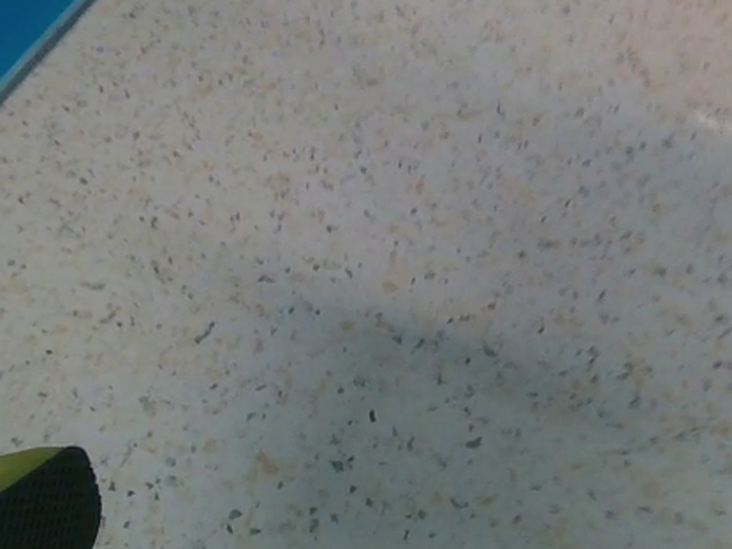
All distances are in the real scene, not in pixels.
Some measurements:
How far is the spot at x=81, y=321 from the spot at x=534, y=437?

0.14 m

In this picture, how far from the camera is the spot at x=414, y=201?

0.22 m

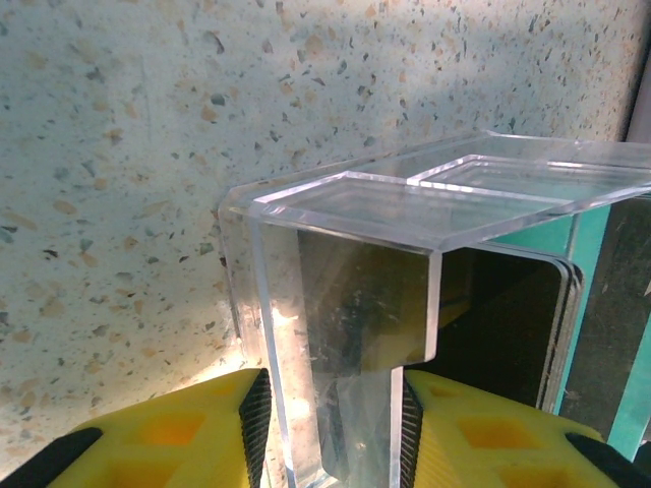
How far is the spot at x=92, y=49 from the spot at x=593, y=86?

0.19 m

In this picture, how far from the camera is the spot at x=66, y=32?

0.06 m

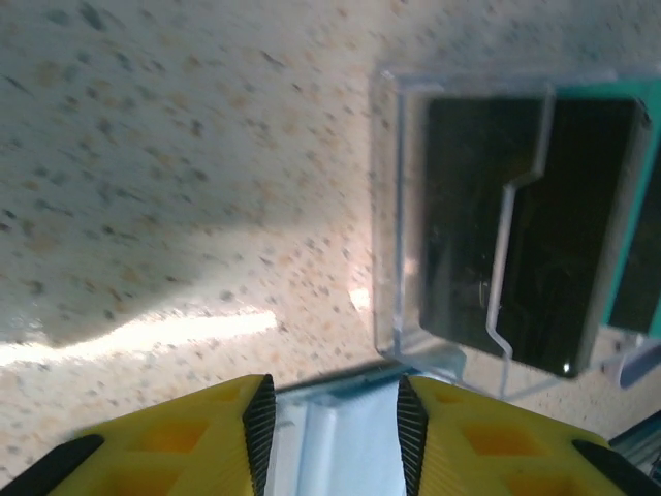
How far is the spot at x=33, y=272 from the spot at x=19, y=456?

0.05 m

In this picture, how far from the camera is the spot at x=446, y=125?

0.12 m

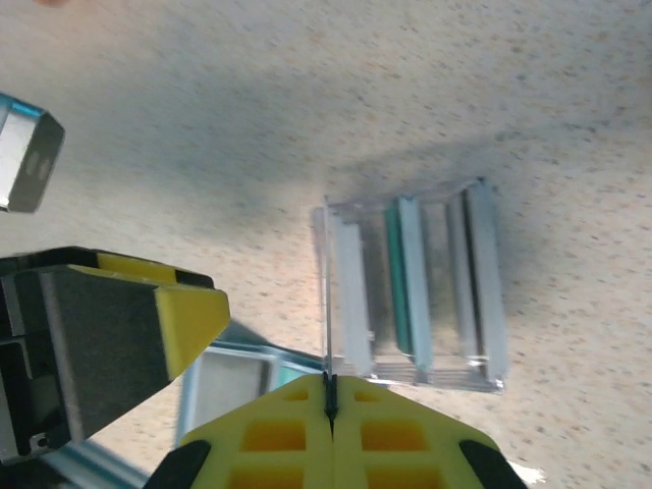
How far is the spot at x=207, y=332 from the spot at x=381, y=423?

0.11 m

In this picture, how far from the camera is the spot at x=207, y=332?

0.16 m

